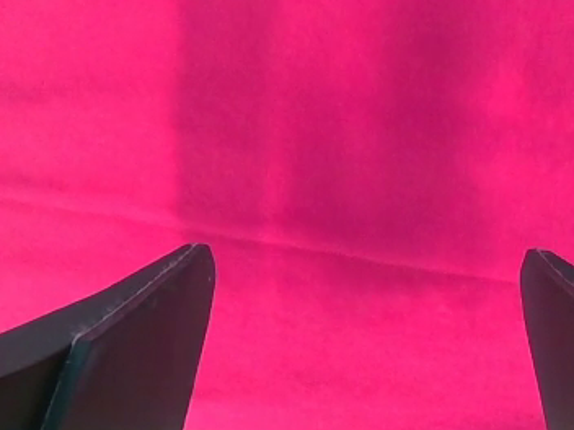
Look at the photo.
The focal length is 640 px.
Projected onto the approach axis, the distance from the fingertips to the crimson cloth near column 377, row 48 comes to 63 mm.
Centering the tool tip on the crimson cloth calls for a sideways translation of 3 mm right.
